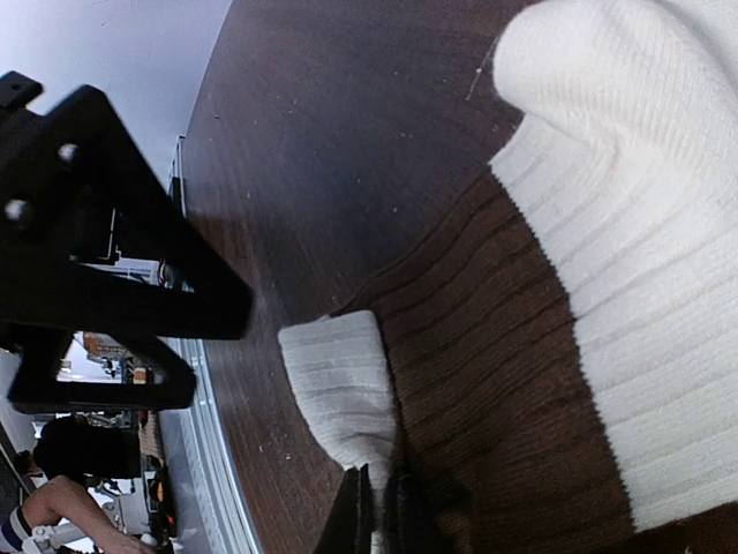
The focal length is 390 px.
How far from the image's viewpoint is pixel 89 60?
403 millimetres

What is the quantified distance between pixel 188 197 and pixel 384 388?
37.9cm

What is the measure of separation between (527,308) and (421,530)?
4.7 cm

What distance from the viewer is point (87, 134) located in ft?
0.246

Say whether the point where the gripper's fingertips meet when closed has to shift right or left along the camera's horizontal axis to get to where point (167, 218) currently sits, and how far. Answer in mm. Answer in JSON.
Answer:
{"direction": "left", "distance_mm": 55}

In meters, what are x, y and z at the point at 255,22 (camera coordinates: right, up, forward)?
(-0.099, 0.208, 0.267)

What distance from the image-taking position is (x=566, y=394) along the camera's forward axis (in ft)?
0.210

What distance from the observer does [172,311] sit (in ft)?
0.273

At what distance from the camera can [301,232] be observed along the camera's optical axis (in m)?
0.153

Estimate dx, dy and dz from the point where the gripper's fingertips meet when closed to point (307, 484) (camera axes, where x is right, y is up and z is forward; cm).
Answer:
(-2.8, -2.9, 4.7)

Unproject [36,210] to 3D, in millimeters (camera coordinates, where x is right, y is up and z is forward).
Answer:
(-78, 15, 66)

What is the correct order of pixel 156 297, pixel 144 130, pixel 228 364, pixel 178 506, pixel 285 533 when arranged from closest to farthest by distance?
pixel 156 297 → pixel 285 533 → pixel 228 364 → pixel 178 506 → pixel 144 130

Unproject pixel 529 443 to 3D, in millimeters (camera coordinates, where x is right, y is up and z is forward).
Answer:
(31, -34, 69)

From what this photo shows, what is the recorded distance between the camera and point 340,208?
131 mm

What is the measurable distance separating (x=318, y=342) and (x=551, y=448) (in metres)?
0.064

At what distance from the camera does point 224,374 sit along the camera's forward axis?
0.760ft

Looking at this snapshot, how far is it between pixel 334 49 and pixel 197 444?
1.020ft

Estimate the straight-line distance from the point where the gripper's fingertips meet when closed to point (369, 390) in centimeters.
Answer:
2.6

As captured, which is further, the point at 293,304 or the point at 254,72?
the point at 254,72

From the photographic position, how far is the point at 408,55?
0.107 m

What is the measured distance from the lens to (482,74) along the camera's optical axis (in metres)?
0.084

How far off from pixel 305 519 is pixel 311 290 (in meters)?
0.096

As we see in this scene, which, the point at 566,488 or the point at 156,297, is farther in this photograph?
the point at 156,297

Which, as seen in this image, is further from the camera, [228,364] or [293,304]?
[228,364]

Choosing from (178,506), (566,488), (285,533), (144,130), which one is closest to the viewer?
(566,488)

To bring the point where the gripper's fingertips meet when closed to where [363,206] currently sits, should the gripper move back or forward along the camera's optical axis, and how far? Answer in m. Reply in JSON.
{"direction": "forward", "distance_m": 0.028}

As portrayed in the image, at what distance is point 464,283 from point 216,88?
376 millimetres
